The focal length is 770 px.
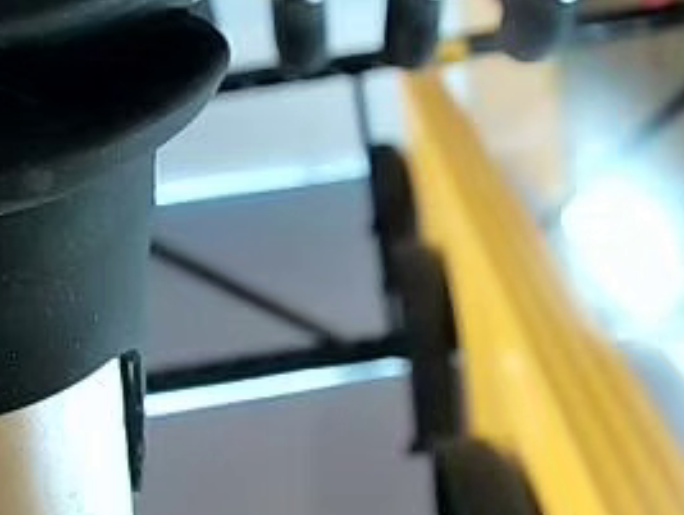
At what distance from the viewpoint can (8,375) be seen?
0.240 ft

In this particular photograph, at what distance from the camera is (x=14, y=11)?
0.172ft

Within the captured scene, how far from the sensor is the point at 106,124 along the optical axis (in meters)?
0.06

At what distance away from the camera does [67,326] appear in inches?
2.92
